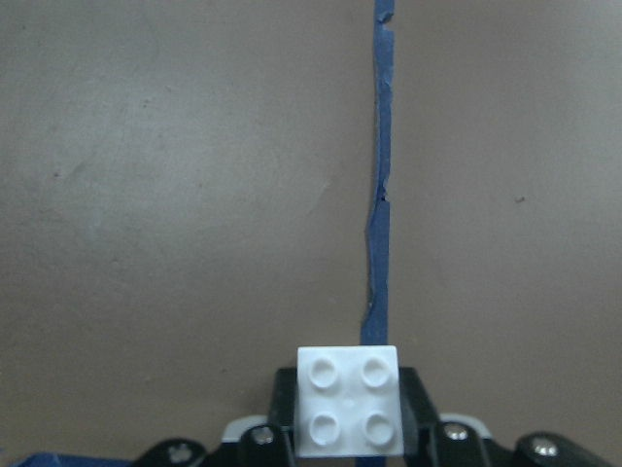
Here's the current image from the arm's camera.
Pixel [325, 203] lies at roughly 19 cm from the camera.
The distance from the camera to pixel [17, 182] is 19 cm.
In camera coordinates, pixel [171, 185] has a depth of 19 cm.
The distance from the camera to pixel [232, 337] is 17 cm.
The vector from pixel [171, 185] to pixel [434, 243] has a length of 11 cm.
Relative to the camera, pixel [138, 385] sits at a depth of 16 cm.
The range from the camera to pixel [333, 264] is 18 cm.
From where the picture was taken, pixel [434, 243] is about 18 cm away.
